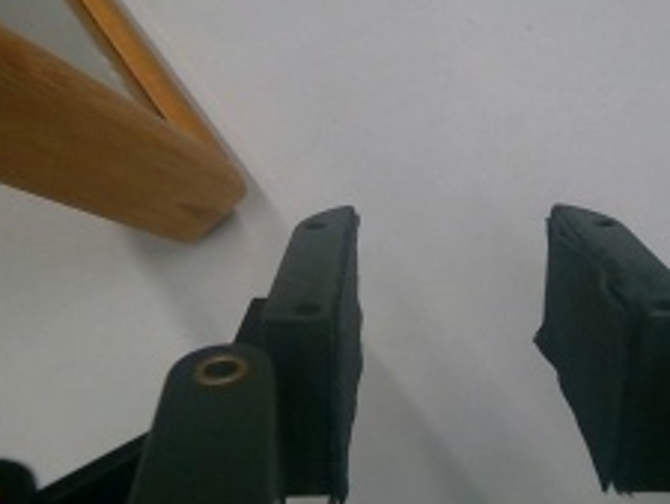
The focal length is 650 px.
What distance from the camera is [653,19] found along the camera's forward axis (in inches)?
7.57

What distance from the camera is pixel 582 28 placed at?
0.626ft

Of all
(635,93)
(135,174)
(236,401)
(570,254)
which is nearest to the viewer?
(236,401)

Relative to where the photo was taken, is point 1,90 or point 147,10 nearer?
point 1,90

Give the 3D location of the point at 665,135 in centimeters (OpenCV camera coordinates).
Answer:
(9.4, -3.3, 17.4)

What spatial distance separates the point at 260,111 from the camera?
17.7cm

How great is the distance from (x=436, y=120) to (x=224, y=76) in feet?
0.199

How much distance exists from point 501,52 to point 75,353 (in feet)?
0.457

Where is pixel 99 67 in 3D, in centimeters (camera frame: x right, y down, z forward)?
(-6.6, -5.2, 18.5)

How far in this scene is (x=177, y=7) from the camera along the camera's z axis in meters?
0.194

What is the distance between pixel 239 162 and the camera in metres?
0.170

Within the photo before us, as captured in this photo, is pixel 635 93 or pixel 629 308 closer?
pixel 629 308

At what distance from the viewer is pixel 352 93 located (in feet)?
0.590

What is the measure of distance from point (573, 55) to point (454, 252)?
0.077 meters

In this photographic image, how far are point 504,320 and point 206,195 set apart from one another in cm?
7.5

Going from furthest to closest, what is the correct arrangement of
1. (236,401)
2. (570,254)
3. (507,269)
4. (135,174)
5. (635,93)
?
(635,93) → (507,269) → (135,174) → (570,254) → (236,401)

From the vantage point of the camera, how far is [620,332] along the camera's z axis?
0.240ft

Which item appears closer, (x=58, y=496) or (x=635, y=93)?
(x=58, y=496)

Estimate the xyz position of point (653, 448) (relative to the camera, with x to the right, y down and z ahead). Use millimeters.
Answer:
(38, 23, 74)

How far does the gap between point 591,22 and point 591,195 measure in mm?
64

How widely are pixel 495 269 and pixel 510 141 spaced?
0.039 m

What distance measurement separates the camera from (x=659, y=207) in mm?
164

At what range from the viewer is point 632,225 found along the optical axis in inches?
6.36
